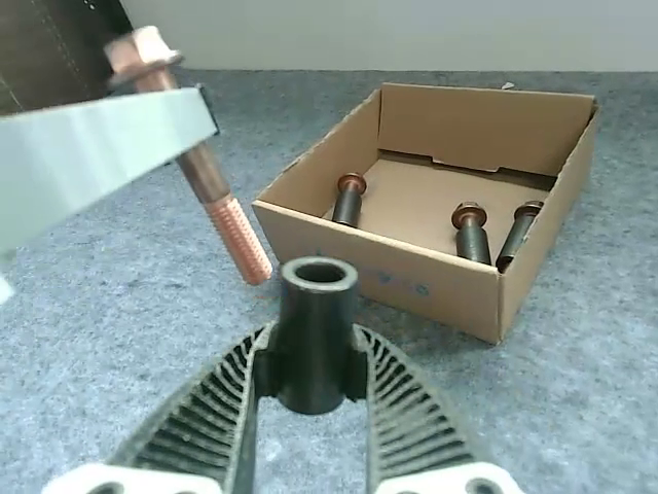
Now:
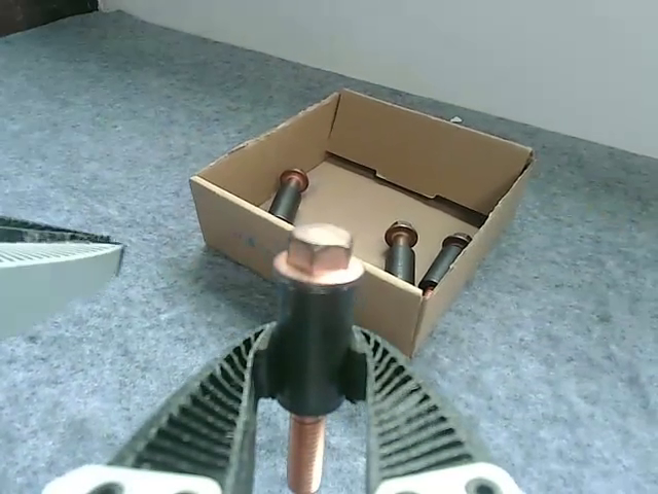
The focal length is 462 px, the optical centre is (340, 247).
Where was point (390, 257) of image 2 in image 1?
[460, 241]
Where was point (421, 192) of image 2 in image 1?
[482, 169]
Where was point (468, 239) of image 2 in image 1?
[540, 205]
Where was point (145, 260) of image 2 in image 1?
[227, 288]
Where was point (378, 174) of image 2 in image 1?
[435, 160]
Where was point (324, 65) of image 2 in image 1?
[362, 65]
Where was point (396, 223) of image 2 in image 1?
[461, 205]
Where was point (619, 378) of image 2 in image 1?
out of view
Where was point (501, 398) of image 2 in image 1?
[608, 368]
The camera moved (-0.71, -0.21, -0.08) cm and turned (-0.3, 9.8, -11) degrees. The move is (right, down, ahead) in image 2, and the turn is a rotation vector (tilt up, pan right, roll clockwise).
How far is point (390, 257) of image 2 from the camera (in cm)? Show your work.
Same point in image 1: (460, 241)
Lens distortion: small
With the camera's turn undone = (460, 241) rotated by (0.3, -9.8, 11) degrees = (378, 254)
Disparity in x = 378 - 390 = -12 px
Pixels from centre = 378 - 340 = 38 px
Depth = (focal length * move right - pixels from centre * move ahead) / disparity = (462 * (-0.71) - 38 * (-0.08)) / (-12) = (-328.02 - (-3.04)) / (-12) = -324.98 / (-12) = 27.1 cm
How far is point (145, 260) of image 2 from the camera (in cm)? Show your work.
Same point in image 1: (227, 288)
Lens distortion: small
With the camera's turn undone = (227, 288) rotated by (0.3, -9.8, 11) degrees = (133, 256)
Disparity in x = 133 - 145 = -12 px
Pixels from centre = 133 - 340 = -207 px
Depth = (focal length * move right - pixels from centre * move ahead) / disparity = (462 * (-0.71) - (-207) * (-0.08)) / (-12) = (-328.02 - 16.56) / (-12) = -344.58 / (-12) = 28.7 cm
